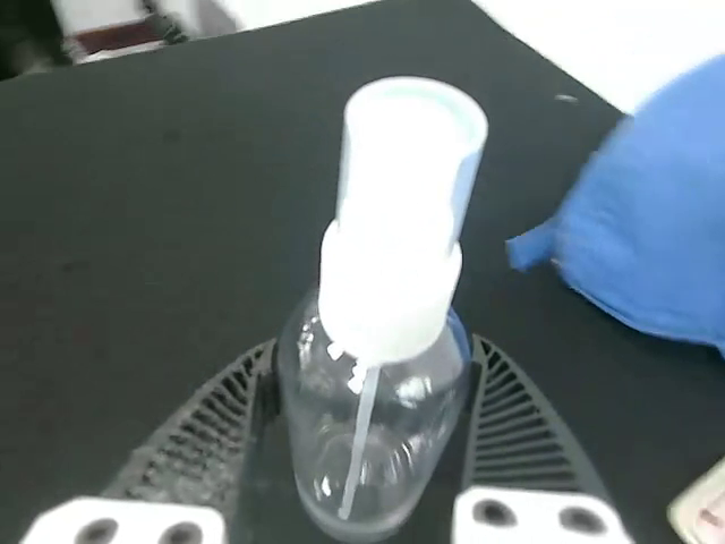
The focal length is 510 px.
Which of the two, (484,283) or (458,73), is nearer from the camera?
(484,283)

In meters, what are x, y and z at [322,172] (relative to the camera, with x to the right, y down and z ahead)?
(-0.020, -0.053, 0.295)

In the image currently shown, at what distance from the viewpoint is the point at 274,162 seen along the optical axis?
0.296 meters

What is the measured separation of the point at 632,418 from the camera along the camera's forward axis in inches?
9.07

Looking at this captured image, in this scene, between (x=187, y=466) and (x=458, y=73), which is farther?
(x=458, y=73)

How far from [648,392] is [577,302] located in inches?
2.02

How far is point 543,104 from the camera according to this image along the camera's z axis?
33.3 centimetres

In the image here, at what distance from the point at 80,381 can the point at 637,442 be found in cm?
24.4

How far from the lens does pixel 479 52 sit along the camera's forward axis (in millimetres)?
358

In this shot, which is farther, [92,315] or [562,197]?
[562,197]

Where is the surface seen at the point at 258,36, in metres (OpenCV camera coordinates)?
(-0.067, -0.156, 0.353)

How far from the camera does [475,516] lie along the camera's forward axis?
0.074 metres

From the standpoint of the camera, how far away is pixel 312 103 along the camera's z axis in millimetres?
322

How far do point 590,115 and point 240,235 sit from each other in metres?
0.233

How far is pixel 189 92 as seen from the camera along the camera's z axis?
0.322m

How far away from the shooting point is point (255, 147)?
0.986ft

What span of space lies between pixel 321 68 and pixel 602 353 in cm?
24.1

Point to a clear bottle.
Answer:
(380, 387)
